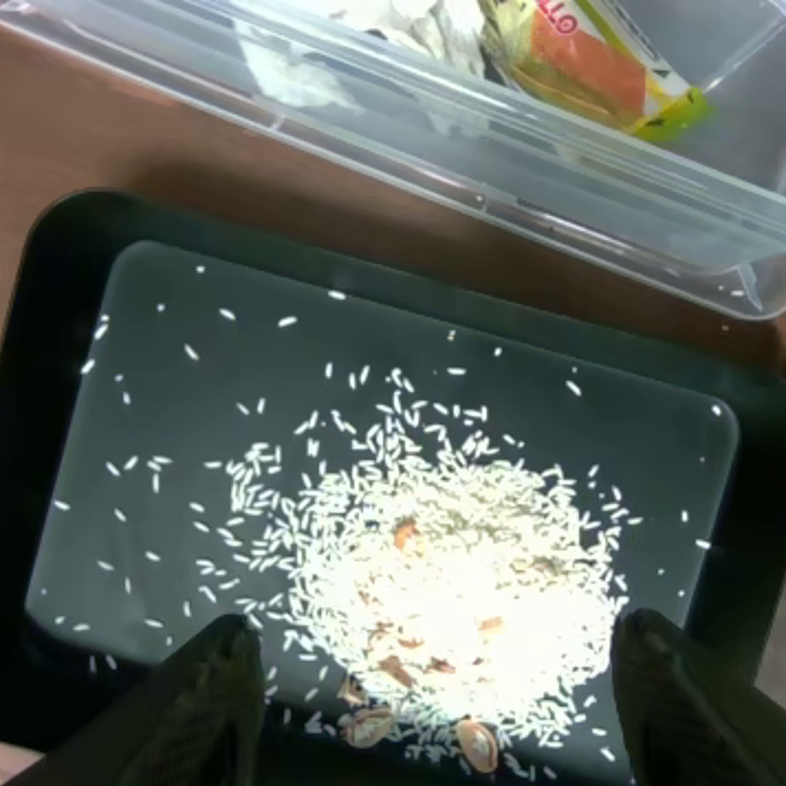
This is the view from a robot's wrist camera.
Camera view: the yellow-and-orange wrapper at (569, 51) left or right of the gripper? right
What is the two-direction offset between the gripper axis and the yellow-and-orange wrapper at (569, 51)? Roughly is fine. right by 5 cm, then up by 7 cm
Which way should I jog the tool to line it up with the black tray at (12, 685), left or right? left
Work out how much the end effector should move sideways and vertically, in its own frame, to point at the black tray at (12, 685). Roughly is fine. left by 15 cm, then down by 14 cm
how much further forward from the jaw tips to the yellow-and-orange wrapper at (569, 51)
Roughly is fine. 21 cm
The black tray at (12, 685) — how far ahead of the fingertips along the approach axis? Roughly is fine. 12 cm
